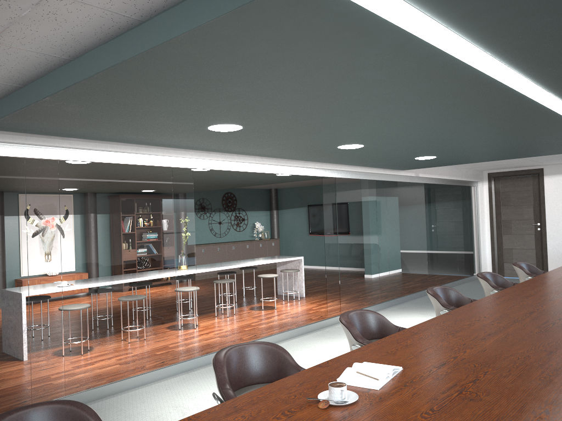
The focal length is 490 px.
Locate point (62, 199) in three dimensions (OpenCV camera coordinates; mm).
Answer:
(-1660, -85, 3694)

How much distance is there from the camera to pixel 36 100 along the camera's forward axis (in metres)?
2.58

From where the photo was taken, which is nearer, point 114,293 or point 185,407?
point 185,407

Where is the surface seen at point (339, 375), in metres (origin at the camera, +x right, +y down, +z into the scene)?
(0.24, 0.69, 2.02)

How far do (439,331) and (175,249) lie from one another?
8.40ft

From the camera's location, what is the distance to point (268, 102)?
2763 millimetres

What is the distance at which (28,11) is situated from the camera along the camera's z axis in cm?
184

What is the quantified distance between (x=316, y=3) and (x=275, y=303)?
244 inches

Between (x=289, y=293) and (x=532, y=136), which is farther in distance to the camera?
(x=289, y=293)

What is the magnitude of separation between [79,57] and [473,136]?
3.34 meters

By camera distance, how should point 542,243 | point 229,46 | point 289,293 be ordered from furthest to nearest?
point 542,243
point 289,293
point 229,46

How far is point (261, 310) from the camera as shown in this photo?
24.0 ft

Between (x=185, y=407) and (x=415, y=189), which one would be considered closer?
(x=185, y=407)

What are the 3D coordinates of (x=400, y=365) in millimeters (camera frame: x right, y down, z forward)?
(525, 678, 2129)

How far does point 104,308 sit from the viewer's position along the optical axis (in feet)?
12.8

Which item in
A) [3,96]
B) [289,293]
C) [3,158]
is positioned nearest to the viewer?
[3,96]

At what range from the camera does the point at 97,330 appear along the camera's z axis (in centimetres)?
386

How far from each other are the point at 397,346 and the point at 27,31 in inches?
87.3

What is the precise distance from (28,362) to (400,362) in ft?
8.85

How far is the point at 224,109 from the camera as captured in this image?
2.90 metres

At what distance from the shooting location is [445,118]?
11.3 ft

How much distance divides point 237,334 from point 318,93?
154 inches

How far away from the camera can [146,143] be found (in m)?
4.05
